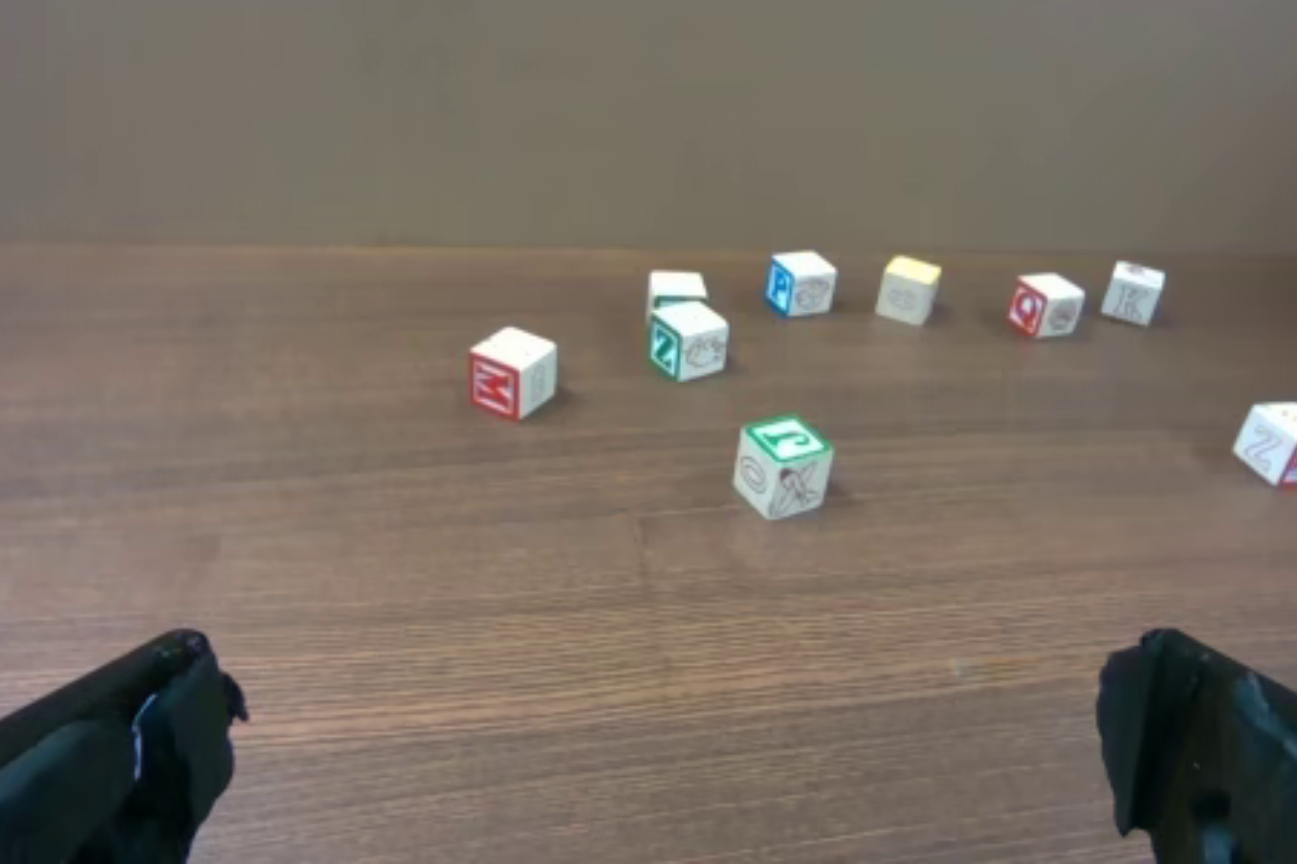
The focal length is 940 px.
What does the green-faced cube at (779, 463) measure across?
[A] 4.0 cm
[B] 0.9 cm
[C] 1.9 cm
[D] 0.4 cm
[A]
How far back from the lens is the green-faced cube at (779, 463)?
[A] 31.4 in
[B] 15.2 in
[B]
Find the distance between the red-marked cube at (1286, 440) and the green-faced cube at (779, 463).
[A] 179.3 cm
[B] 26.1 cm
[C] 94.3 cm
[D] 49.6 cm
[B]
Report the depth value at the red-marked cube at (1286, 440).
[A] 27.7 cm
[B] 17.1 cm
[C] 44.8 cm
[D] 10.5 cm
[C]
